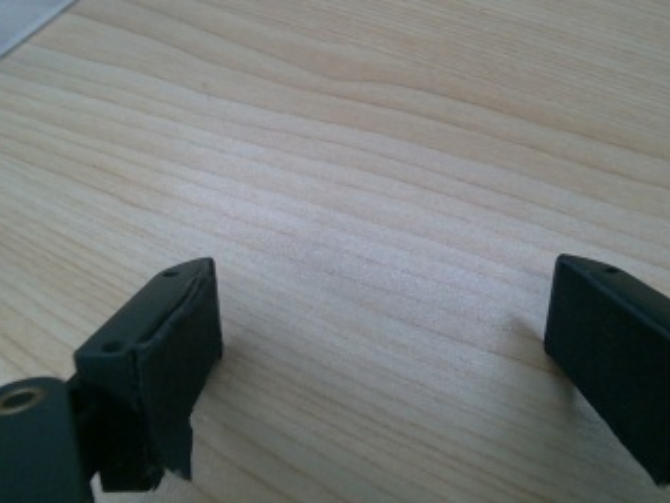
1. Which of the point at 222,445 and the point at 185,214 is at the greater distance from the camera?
the point at 185,214
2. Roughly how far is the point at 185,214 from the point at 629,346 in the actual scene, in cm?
10.4cm
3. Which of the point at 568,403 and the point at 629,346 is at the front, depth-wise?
the point at 629,346
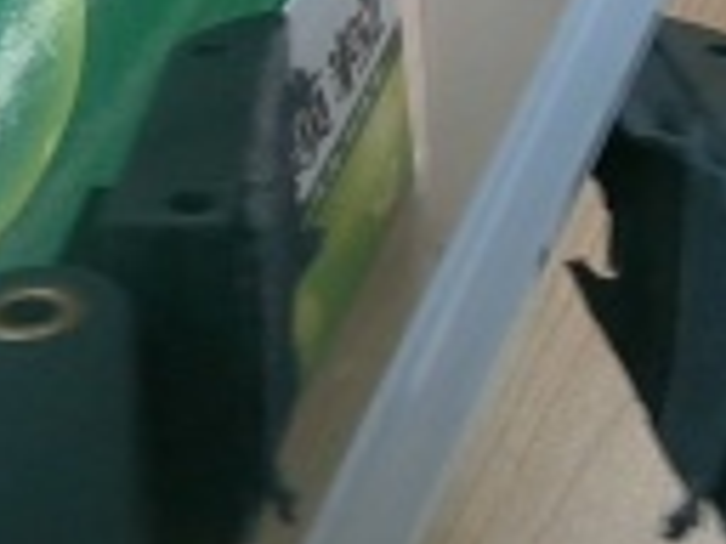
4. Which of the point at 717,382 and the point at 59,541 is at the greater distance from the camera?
the point at 717,382
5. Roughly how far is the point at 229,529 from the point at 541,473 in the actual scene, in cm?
10.2cm
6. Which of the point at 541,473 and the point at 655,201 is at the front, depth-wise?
the point at 655,201
